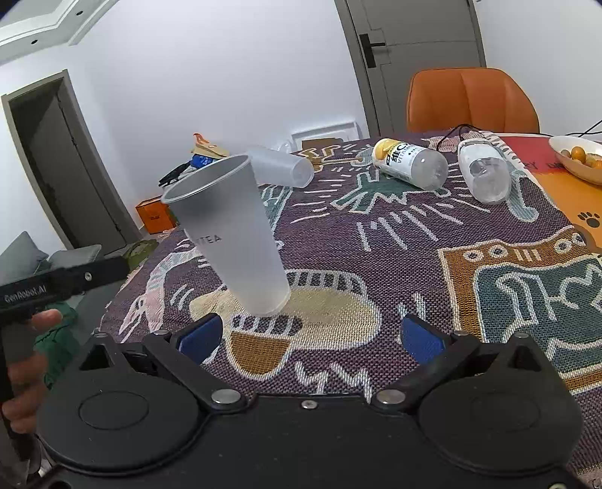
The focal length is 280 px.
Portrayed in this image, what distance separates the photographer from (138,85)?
169.1cm

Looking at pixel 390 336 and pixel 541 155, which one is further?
pixel 541 155

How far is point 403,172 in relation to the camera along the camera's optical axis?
0.39m

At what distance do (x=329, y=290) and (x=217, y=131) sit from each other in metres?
2.01

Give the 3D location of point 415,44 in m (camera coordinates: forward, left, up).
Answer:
(1.283, -0.645, 1.241)

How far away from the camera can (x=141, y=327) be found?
0.31m

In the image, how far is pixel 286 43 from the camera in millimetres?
1455

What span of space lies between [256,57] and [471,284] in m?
1.92

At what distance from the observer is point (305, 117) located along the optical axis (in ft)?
5.79

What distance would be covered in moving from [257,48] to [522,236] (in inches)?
74.86

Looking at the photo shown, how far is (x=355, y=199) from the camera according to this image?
0.41m

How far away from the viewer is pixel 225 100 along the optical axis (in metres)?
1.75

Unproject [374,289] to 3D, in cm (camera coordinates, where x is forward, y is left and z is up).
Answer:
(26.6, -6.3, -3.9)

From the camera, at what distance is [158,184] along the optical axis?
2272 mm

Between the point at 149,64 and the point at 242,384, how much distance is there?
2.40 metres

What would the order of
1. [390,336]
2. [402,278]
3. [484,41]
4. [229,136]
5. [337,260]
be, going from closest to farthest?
[390,336] < [402,278] < [337,260] < [484,41] < [229,136]

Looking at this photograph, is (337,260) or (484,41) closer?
(337,260)

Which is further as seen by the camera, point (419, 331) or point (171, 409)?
point (419, 331)

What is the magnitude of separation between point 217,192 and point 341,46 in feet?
5.73

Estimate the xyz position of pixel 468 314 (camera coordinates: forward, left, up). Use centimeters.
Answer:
(21.0, -13.7, -5.6)

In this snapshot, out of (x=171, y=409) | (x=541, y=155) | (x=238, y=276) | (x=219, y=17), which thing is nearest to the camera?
(x=171, y=409)

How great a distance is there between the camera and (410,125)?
0.75 m

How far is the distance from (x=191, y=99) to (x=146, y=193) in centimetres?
105.8
